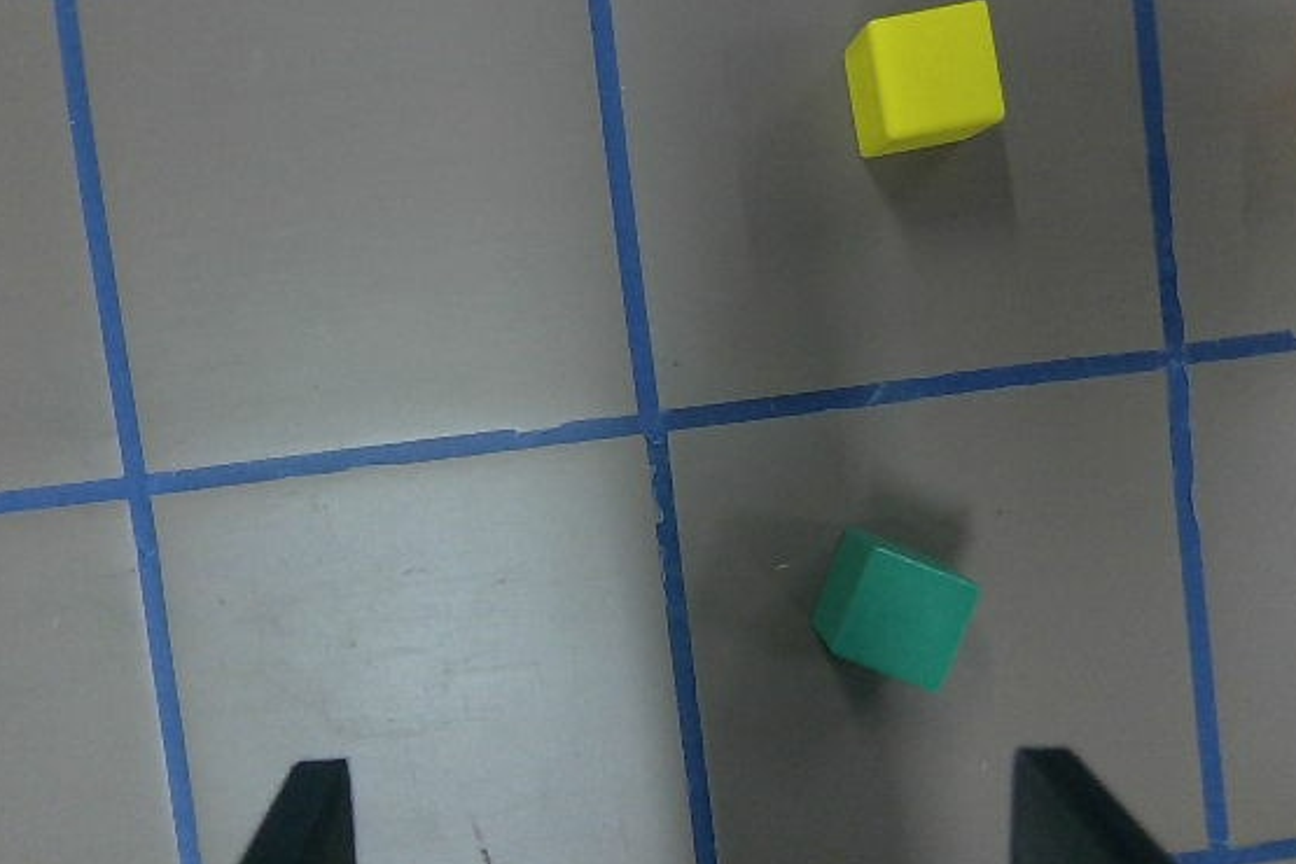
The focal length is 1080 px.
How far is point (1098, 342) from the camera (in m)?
0.50
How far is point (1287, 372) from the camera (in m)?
0.50
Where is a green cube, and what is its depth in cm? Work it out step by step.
Pixel: (895, 612)
Endpoints: (825, 584), (964, 640)
Size in the image = sqrt((964 - 825)^2 + (640 - 584)^2) = 150 px
Physical size ≈ 6.2 cm
Distance = focal length * physical size / size in the image = 1080 * 6.2 / 150 = 44.6 cm
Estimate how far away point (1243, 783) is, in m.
0.51
